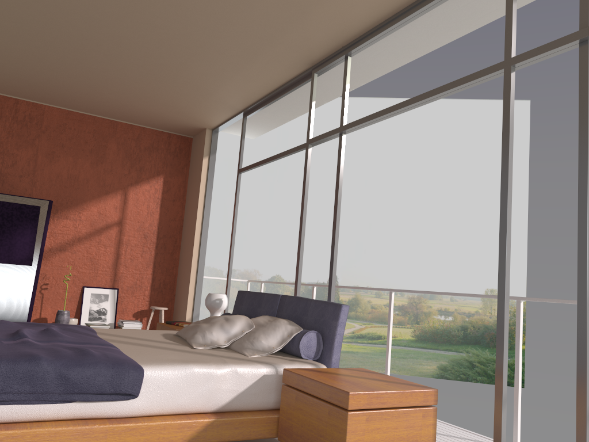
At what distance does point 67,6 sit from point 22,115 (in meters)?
2.92

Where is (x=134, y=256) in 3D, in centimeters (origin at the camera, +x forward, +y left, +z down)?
(716, 224, 50)

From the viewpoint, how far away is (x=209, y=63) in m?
5.06

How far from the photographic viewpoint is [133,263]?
714 cm

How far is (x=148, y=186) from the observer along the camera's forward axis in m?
7.33

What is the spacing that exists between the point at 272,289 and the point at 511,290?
10.6m

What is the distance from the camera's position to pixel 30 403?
231 cm

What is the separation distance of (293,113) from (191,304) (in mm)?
2886

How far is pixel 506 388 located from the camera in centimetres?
270

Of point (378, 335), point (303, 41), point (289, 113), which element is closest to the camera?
point (303, 41)

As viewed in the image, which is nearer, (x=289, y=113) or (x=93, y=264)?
(x=289, y=113)

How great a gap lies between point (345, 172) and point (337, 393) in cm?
2203

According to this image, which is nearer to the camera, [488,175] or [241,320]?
[241,320]

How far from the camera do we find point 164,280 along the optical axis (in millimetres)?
7343

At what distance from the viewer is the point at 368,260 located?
23.3 metres

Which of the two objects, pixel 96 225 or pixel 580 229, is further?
pixel 96 225

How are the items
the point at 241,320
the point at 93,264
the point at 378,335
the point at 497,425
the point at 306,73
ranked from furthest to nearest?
1. the point at 378,335
2. the point at 93,264
3. the point at 306,73
4. the point at 241,320
5. the point at 497,425

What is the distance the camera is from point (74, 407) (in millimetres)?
2406

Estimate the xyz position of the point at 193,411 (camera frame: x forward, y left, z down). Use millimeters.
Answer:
(2702, 535, 1010)

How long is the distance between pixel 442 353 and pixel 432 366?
0.72 metres

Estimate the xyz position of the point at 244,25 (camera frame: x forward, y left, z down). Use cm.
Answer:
(427, 42, -164)

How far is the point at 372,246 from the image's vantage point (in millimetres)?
23402

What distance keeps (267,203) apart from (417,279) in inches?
308
